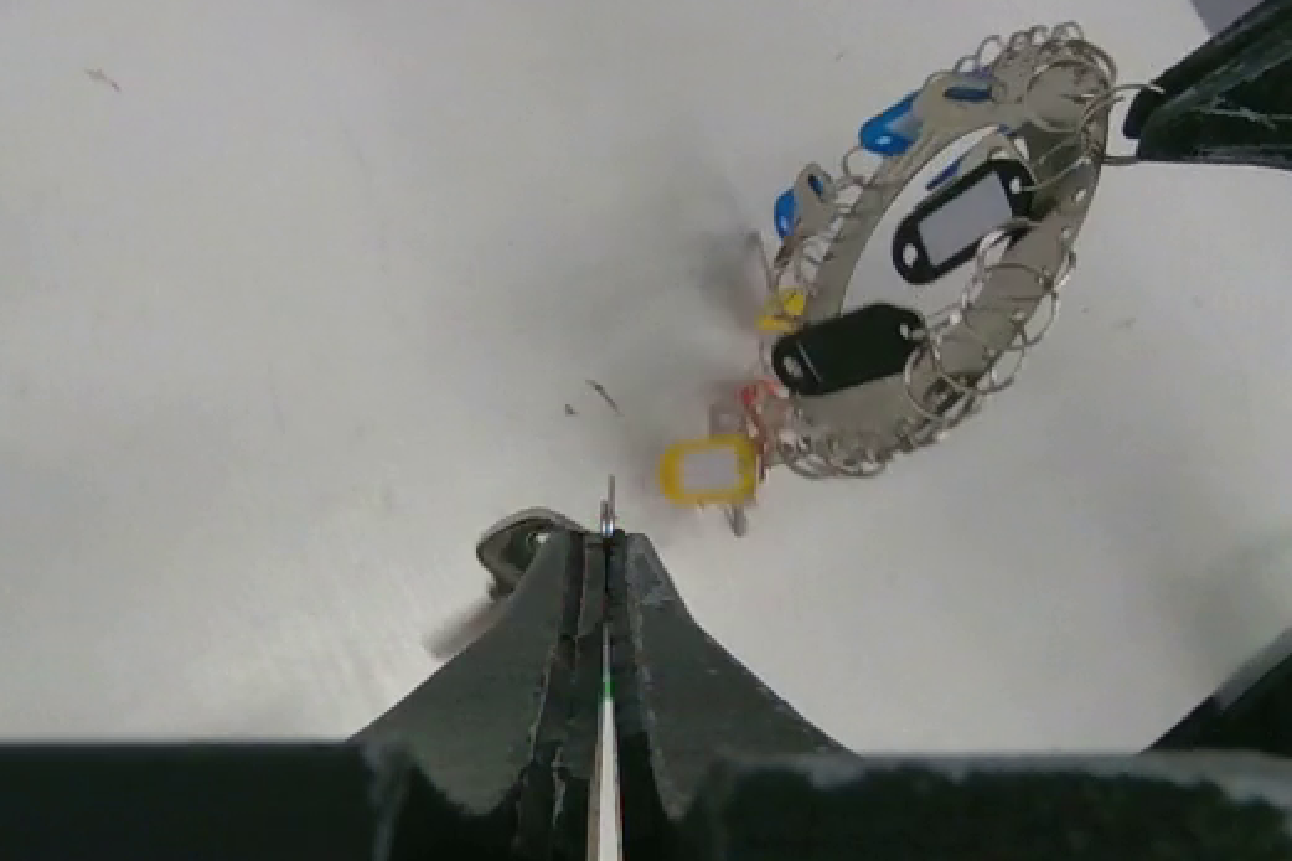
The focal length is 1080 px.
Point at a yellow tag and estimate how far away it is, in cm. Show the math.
Position in the image: (710, 465)
Opposite edges: (660, 470), (757, 470)
Apparent size = 757 - 660 = 97 px
Actual size: about 3.8 cm
Distance from the camera = focal length * actual size / apparent size = 1080 * 3.8 / 97 = 42.3 cm
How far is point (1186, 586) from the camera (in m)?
0.492
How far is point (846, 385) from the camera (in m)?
0.309
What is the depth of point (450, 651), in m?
0.364
